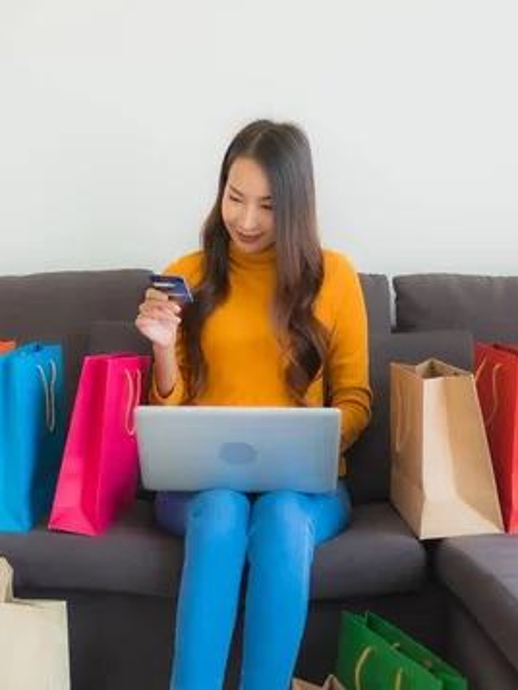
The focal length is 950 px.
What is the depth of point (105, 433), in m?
1.73
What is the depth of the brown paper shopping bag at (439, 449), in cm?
166.6
